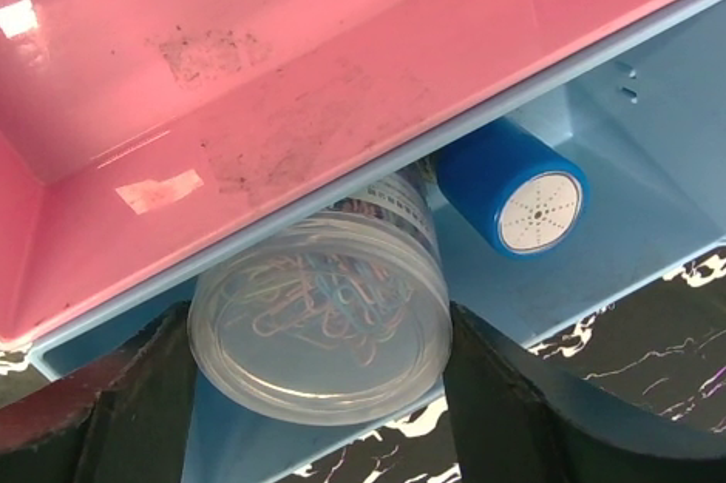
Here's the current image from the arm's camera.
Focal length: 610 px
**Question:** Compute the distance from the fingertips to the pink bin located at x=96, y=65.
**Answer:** 9.0 centimeters

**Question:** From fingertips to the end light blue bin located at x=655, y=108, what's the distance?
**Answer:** 10.9 centimeters

